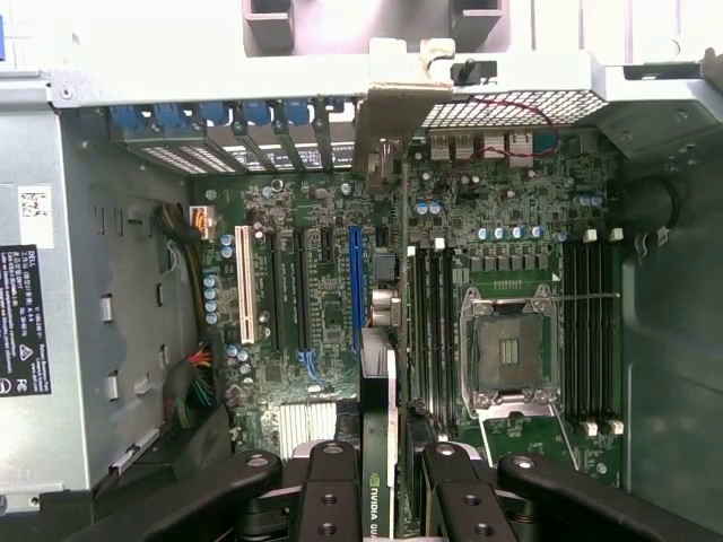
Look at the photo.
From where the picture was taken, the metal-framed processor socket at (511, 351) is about 13.5 inches away.
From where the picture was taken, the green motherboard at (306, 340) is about 13.2 inches away.
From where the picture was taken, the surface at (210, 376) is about 12.4 inches away.
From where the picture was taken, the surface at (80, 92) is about 7.0 inches away.
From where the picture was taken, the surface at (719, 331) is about 10.1 inches away.
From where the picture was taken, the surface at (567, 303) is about 13.4 inches away.
